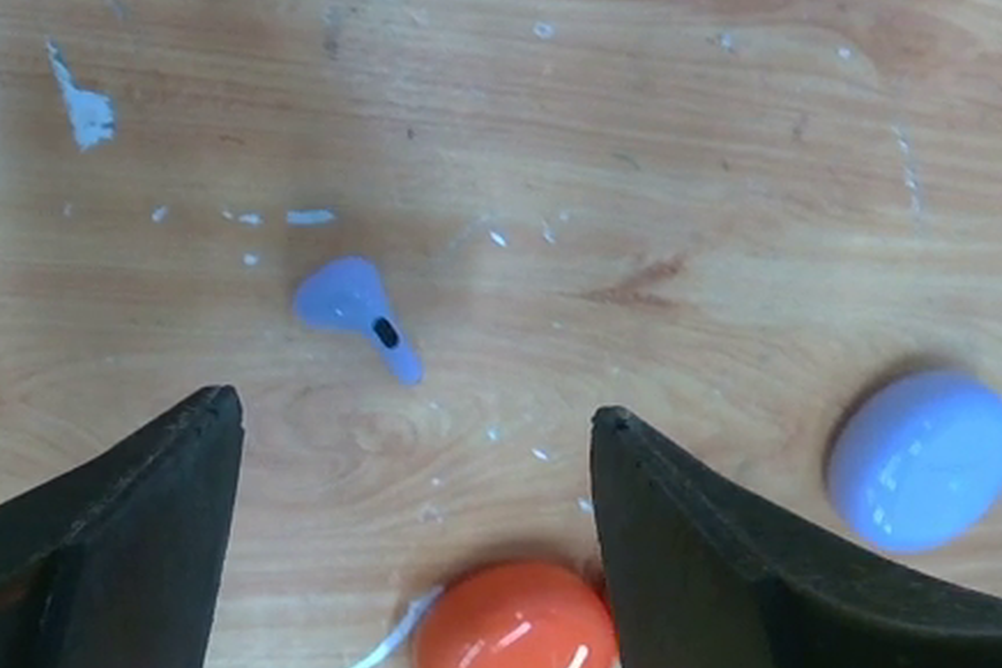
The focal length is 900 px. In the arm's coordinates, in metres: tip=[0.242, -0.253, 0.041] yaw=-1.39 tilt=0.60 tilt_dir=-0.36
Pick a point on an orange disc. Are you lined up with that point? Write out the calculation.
Orange disc: at (514, 646)
Spot straight below the gripper: (357, 346)
Offset right in the image: about 0.030 m
Offset up in the image: about -0.069 m
Image right, in the arm's axes = (cos(yaw), sin(yaw)) = (cos(-1.39), sin(-1.39)) = (0.180, -0.984)
Image up, in the arm's axes = (-sin(yaw), cos(yaw)) = (0.984, 0.180)
Move = offset right * image right + offset up * image up = 0.030 * (0.180, -0.984) + (-0.069) * (0.984, 0.180) = (-0.062, -0.042) m
Goal = tip + move = (0.242, -0.253) + (-0.062, -0.042) = (0.180, -0.295) m
Length of the move = sqrt((-0.062)^2 + (-0.042)^2) = 0.075 m
Lined up (within 0.02 m)? 0.075 >= 0.02, so no
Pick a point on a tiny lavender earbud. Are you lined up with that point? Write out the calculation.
Tiny lavender earbud: at (344, 300)
Spot straight below the gripper: (357, 346)
Offset right in the image: about -0.003 m
Offset up in the image: about 0.011 m
Image right, in the arm's axes = (cos(yaw), sin(yaw)) = (cos(-1.39), sin(-1.39)) = (0.180, -0.984)
Image up, in the arm's axes = (-sin(yaw), cos(yaw)) = (0.984, 0.180)
Move = offset right * image right + offset up * image up = -0.003 * (0.180, -0.984) + 0.011 * (0.984, 0.180) = (0.010, 0.005) m
Goal = tip + move = (0.242, -0.253) + (0.010, 0.005) = (0.252, -0.248) m
Length of the move = sqrt(0.010^2 + 0.005^2) = 0.011 m
Lined up (within 0.02 m)? 0.011 < 0.02, so yes
